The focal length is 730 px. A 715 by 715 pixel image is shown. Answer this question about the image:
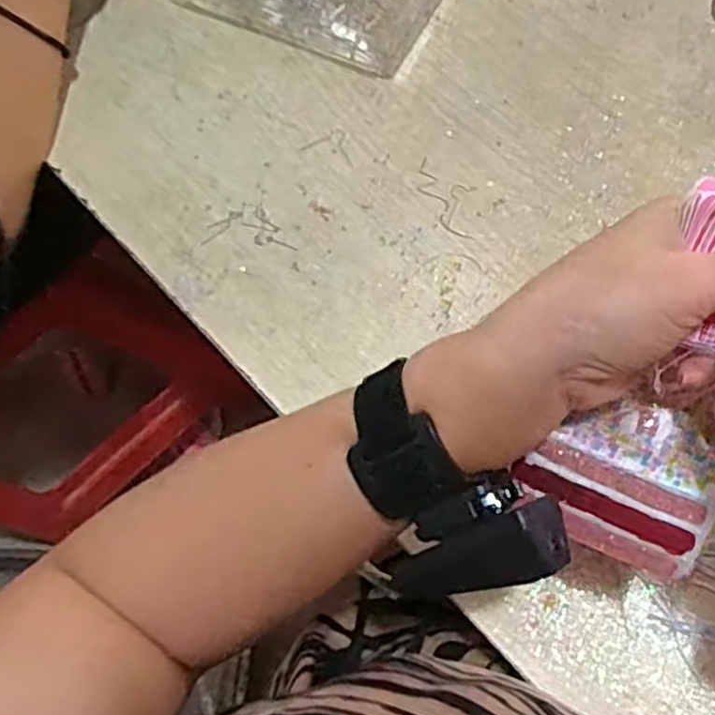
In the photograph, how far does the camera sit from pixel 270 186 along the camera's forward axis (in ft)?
1.68

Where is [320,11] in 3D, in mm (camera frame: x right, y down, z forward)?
(-18, -245, 543)

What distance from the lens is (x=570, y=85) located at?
1.588ft

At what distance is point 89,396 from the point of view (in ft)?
4.17

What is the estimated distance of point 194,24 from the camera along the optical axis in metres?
0.56

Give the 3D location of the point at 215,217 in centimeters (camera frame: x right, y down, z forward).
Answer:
(-8.1, -9.0, 51.1)

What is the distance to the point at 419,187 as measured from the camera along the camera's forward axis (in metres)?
0.48

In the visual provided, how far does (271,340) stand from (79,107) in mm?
219

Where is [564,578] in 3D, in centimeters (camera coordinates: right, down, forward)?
(11.5, 12.2, 38.8)

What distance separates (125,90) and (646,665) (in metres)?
0.49

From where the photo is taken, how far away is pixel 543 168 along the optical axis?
471 mm

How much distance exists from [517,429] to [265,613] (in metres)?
0.12

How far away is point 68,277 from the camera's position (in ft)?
3.82

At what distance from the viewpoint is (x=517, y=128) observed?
48.2 centimetres

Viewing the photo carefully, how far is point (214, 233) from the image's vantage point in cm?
50.9
